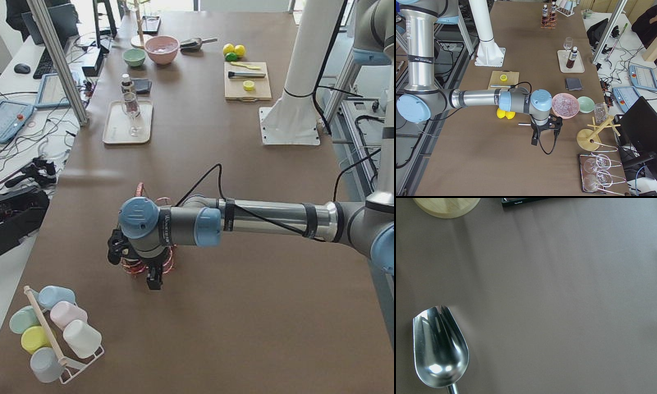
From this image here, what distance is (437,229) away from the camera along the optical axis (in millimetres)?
382

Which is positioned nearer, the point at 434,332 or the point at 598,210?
the point at 434,332

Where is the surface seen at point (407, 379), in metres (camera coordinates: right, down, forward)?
(-0.234, 0.164, 0.367)

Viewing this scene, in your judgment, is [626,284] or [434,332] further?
[626,284]

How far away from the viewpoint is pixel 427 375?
336 millimetres

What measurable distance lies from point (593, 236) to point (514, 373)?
327 mm

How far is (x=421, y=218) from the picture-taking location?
0.382 m

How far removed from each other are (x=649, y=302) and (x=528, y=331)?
0.858 feet

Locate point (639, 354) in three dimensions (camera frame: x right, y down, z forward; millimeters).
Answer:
(233, 122, 391)

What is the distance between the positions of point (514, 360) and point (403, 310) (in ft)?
0.792

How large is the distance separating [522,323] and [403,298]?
0.241 meters

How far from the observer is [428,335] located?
0.350 m

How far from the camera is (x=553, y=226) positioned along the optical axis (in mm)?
394

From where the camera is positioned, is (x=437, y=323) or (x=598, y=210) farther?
(x=598, y=210)

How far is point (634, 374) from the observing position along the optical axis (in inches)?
15.30

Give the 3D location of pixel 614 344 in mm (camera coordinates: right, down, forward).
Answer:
(181, 102, 390)

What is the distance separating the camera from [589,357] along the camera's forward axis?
15.20 inches

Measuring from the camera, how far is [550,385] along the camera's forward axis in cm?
38.0

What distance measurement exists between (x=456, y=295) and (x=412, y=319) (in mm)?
98

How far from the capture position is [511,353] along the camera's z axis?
37.9cm

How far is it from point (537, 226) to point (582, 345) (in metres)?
0.261
